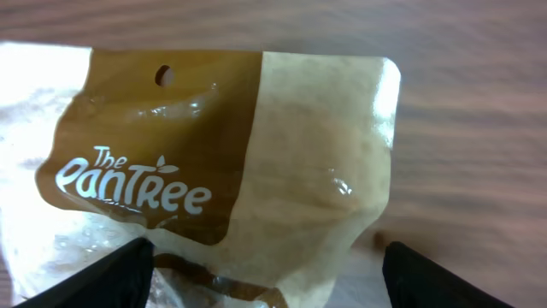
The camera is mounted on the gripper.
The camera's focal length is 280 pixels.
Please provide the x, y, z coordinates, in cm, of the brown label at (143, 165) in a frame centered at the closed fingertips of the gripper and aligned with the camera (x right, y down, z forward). (-5.0, -3.0, 1.5)
